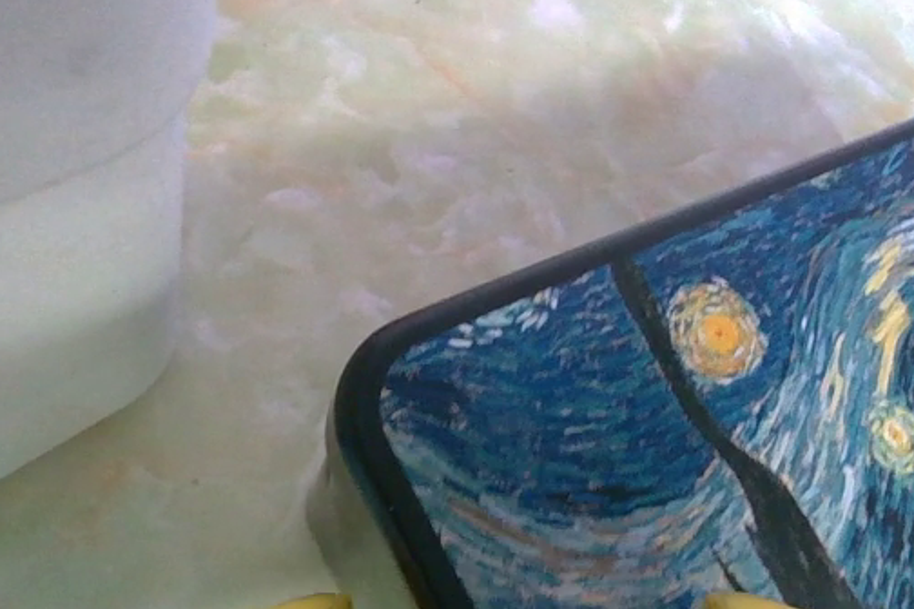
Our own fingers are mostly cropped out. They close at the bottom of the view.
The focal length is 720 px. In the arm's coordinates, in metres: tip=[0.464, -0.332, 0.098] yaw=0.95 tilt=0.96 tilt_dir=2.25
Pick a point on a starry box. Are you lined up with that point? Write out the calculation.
Starry box: pixel (807, 381)
Going straight down, the gripper lands at: (525, 584)
Gap right in the picture ~ 0.045 m
Gap up in the picture ~ 0.033 m
Picture right, in the arm's axes = (cos(yaw), sin(yaw)) = (cos(0.95), sin(0.95)) = (0.582, 0.813)
Picture up, in the arm's axes = (-sin(yaw), cos(yaw)) = (-0.813, 0.582)
Move = gap right * picture right + gap up * picture up = 0.045 * (0.582, 0.813) + 0.033 * (-0.813, 0.582) = (-0.001, 0.056) m
New position = tip + move = (0.464, -0.332) + (-0.001, 0.056) = (0.463, -0.276) m
Distance to move = sqrt((-0.001)**2 + 0.056**2) = 0.056 m
Lined up (within 0.02 m)? 0.056 >= 0.02, so no
